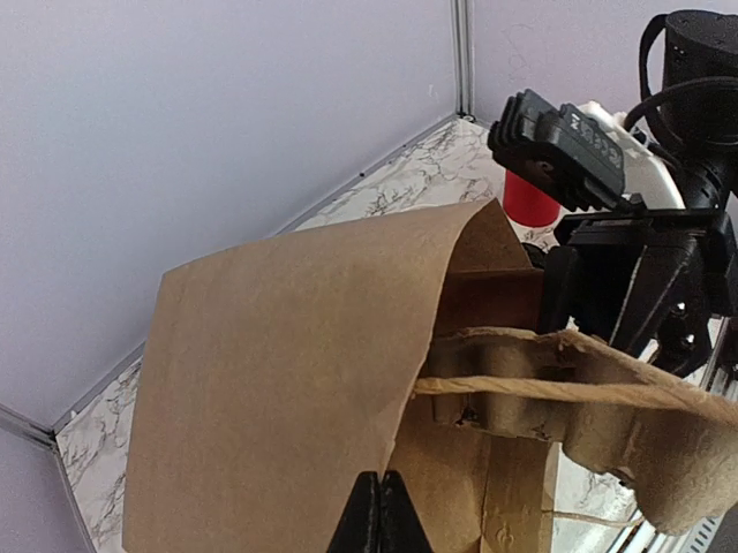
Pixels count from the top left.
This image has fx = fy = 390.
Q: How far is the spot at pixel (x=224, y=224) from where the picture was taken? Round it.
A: 64 cm.
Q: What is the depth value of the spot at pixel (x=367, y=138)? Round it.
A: 76 cm.
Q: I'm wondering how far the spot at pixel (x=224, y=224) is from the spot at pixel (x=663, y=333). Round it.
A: 65 cm.
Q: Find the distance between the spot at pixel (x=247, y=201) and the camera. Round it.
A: 65 cm.
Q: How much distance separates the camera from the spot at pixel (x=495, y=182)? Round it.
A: 71 cm.
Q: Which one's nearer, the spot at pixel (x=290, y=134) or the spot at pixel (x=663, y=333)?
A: The spot at pixel (x=663, y=333).
